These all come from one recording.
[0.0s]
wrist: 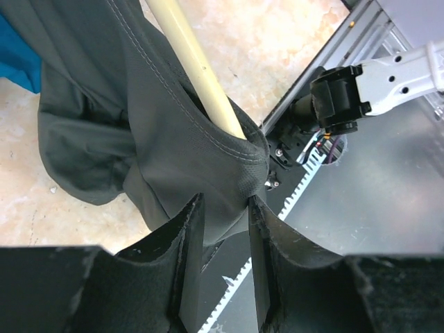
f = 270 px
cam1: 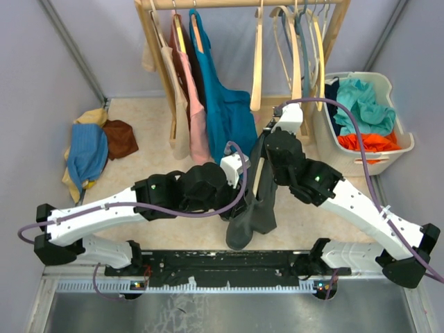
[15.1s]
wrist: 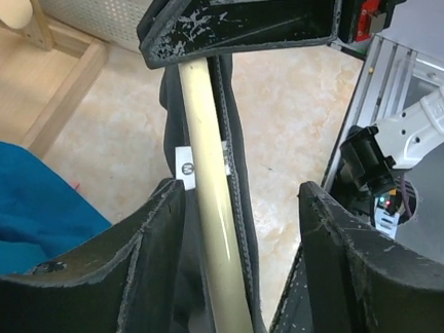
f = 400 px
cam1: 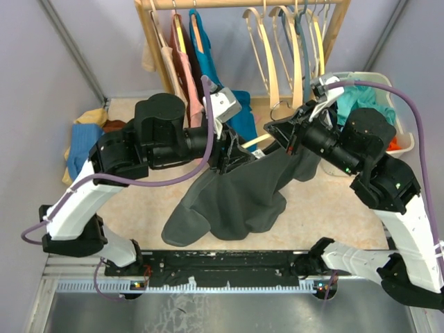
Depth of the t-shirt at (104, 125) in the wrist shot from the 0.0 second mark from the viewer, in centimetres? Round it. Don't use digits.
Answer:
thirty-five centimetres
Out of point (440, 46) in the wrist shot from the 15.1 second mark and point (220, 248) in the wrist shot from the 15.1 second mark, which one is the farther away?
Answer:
point (440, 46) in the wrist shot from the 15.1 second mark
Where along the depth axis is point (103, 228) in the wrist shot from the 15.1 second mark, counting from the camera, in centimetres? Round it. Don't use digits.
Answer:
sixty centimetres
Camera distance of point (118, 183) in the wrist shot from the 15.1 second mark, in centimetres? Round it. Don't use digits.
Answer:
sixty-three centimetres
